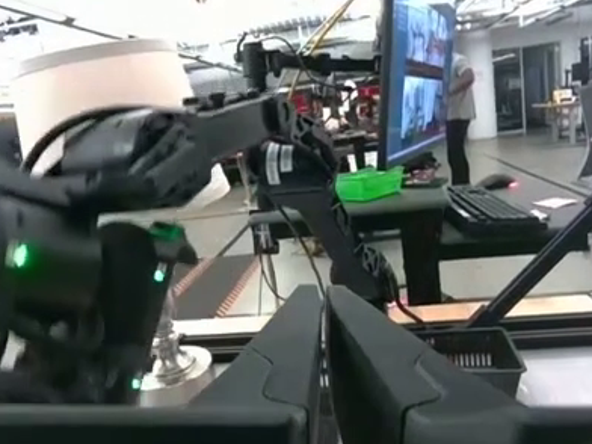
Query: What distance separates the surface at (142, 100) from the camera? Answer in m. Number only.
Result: 0.552
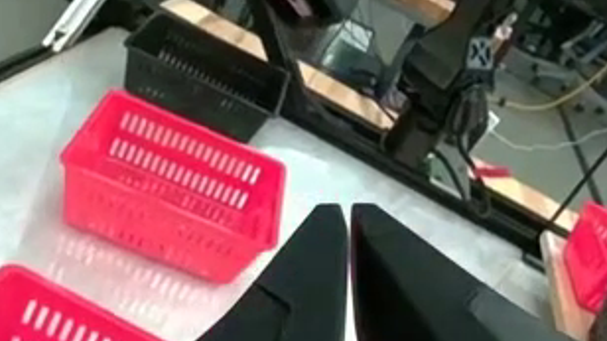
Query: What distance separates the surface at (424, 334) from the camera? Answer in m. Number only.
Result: 0.068
